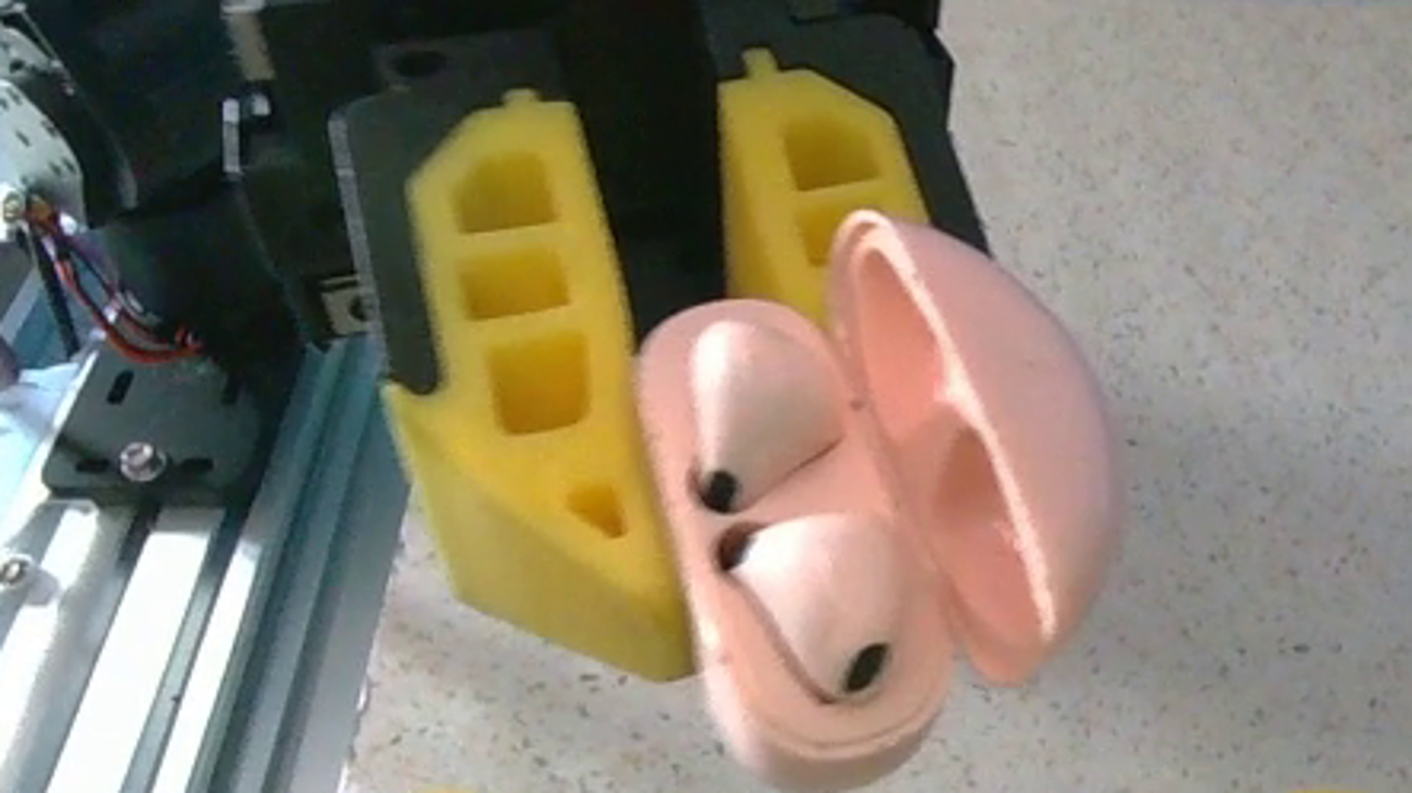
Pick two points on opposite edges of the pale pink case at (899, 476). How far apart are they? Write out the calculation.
Actual size ~ 4.1 cm
Endpoints: (685, 599), (1086, 369)
Size in pixels = sqrt((1086 - 685)**2 + (599 - 369)**2) = 462 px
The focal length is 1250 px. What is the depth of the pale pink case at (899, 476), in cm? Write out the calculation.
Distance from the camera = focal length * actual size / size in pixels = 1250 * 4.1 / 462 = 11.1 cm
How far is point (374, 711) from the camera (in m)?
0.374
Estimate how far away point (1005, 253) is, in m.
0.536
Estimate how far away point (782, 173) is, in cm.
14.3
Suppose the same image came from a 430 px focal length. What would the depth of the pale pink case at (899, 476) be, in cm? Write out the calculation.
Distance from the camera = focal length * actual size / size in pixels = 430 * 4.1 / 462 = 3.8 cm
